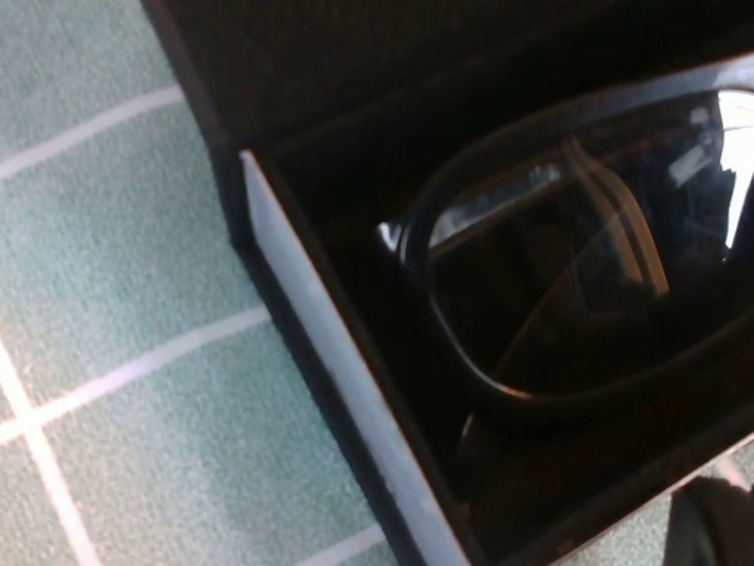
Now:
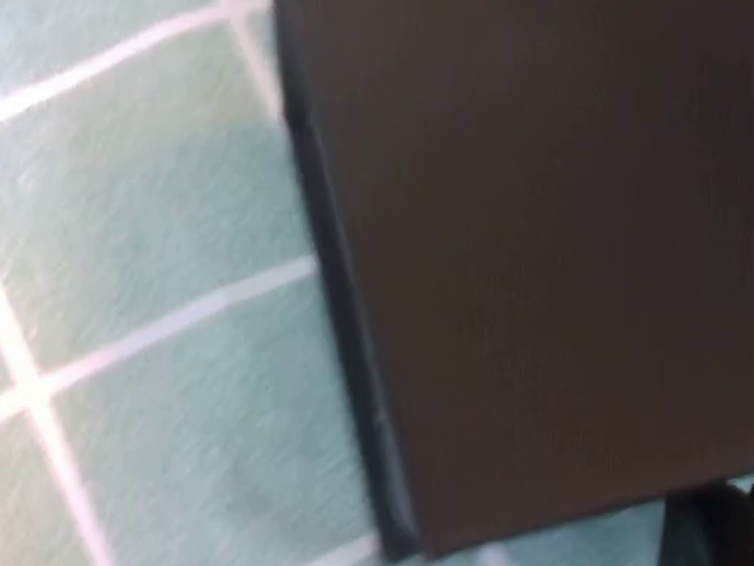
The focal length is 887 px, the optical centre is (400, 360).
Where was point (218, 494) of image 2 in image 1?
[195, 511]
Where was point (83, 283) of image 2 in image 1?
[71, 326]
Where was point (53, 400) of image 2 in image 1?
[46, 429]
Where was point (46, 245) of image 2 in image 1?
[37, 293]
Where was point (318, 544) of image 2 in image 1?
[285, 553]
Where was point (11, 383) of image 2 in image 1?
[7, 415]
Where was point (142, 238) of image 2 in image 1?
[124, 285]
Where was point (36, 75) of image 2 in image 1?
[26, 142]
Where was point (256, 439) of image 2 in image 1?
[229, 462]
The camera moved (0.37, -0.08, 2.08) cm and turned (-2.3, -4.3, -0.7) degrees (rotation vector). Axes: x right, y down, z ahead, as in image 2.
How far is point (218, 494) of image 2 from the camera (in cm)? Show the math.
Match in image 1: (195, 511)
Lens distortion: small
Corrected for the turn = (195, 511) rotated by (2.3, 4.3, 0.7) degrees = (263, 471)
Shift in x = 263 - 218 = 45 px
Pixels from centre = 263 - 400 = -137 px
Depth = (focal length * move right - pixels from centre * move ahead) / shift = (887 * 0.37 - (-137) * 2.08) / 45 = (328.19 - (-284.96)) / 45 = 613.15 / 45 = 13.6 cm
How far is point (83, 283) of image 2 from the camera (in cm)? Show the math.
Match in image 1: (71, 326)
Lens distortion: small
Corrected for the turn = (71, 326) rotated by (2.3, 4.3, 0.7) degrees = (145, 288)
Shift in x = 145 - 83 = 62 px
Pixels from centre = 145 - 400 = -255 px
Depth = (focal length * move right - pixels from centre * move ahead) / shift = (887 * 0.37 - (-255) * 2.08) / 62 = (328.19 - (-530.4)) / 62 = 858.59 / 62 = 13.8 cm
